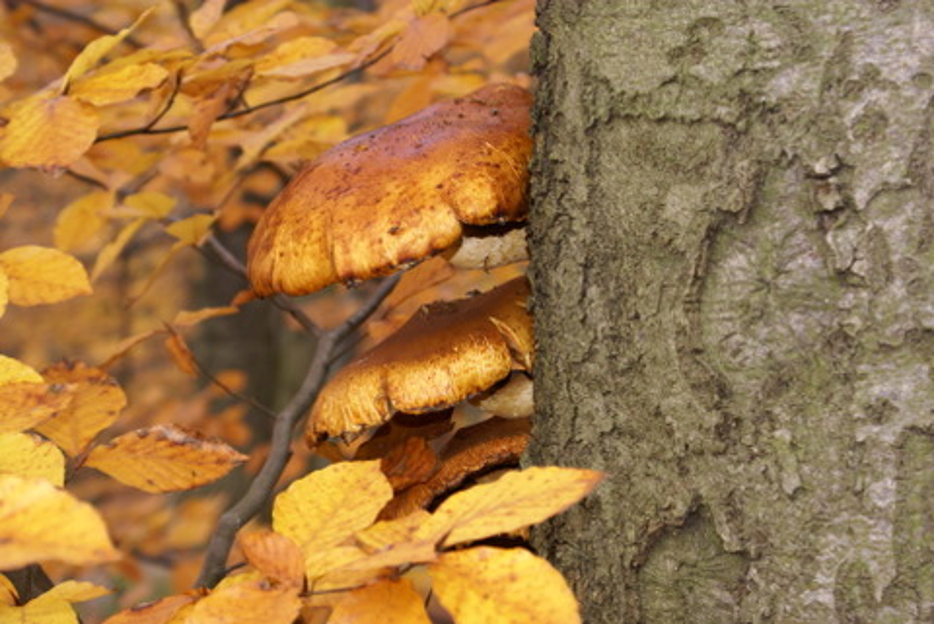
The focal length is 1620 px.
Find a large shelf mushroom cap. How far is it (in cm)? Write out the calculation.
Position in the image: (397, 195)
Opposite edges: (250, 271), (528, 127)
Size in pixels = sqrt((528 - 250)^2 + (271 - 127)^2) = 313 px
Physical size: about 13.3 cm
Distance = focal length * physical size / size in pixels = 1620 * 13.3 / 313 = 68.8 cm
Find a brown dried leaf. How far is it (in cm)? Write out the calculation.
Position in the image: (164, 459)
Opposite edges: (88, 457), (246, 459)
Size in pixels = sqrt((246 - 88)^2 + (459 - 457)^2) = 158 px
Physical size: about 6.6 cm
Distance = focal length * physical size / size in pixels = 1620 * 6.6 / 158 = 67.7 cm
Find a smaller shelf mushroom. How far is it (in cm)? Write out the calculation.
Position in the image: (431, 362)
Opposite edges: (306, 430), (528, 312)
Size in pixels = sqrt((528 - 306)^2 + (430 - 312)^2) = 251 px
Physical size: about 11.2 cm
Distance = focal length * physical size / size in pixels = 1620 * 11.2 / 251 = 72.3 cm
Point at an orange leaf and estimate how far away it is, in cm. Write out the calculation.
Position in the image: (510, 502)
Opposite edges: (423, 531), (602, 473)
Size in pixels = sqrt((602 - 423)^2 + (531 - 473)^2) = 188 px
Physical size: about 6.0 cm
Distance = focal length * physical size / size in pixels = 1620 * 6.0 / 188 = 51.7 cm
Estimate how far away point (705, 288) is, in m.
0.60
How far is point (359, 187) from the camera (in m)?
0.69
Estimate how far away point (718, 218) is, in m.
0.59
